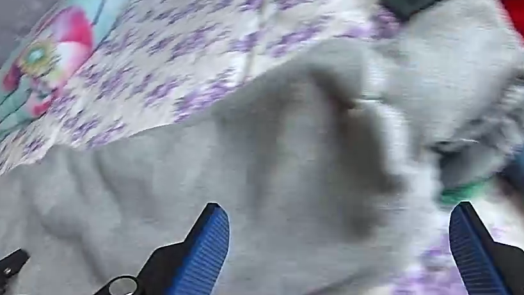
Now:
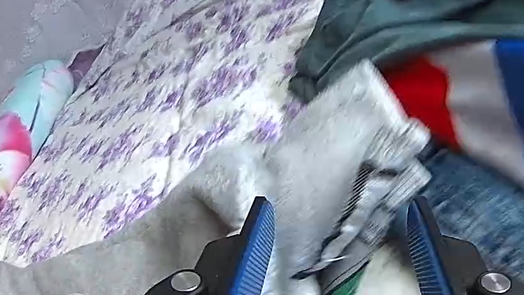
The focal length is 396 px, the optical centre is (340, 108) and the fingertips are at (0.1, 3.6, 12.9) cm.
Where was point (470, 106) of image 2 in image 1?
out of view
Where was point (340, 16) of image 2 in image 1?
out of view
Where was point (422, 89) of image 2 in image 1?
[521, 11]
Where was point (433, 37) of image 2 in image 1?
out of view
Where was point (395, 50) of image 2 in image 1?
out of view
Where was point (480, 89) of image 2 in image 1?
out of view
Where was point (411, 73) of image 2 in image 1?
out of view
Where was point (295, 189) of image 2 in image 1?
[426, 76]
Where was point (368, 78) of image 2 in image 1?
out of view
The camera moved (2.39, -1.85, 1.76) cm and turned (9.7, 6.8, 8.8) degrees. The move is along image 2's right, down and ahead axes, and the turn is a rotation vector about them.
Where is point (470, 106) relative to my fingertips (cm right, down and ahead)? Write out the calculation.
Match in image 1: out of view, so can't triangulate
Estimated depth ~ 14.6 cm
Right of the camera ~ 5.0 cm
Down from the camera ~ -0.1 cm
Offset = (right, down, depth) - fingertips = (5.0, -0.1, 14.6) - (0.1, 3.6, 12.9) = (4.9, -3.7, 1.7) cm
Is that point where the fingertips would close? no
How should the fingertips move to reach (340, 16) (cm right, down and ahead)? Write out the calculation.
Match in image 1: out of view, so can't triangulate
Estimated depth ~ 27.8 cm
Right of the camera = (x - centre x) * depth / focal length = (340 - 340) * 27.8 / 396 = 0.0 cm
Down from the camera = (y - centre y) * depth / focal length = (16 - 108) * 27.8 / 396 = -6.5 cm
Offset = (right, down, depth) - fingertips = (0.0, -6.5, 27.8) - (0.1, 3.6, 12.9) = (-0.1, -10.1, 14.9) cm
Is that point where the fingertips would close? no
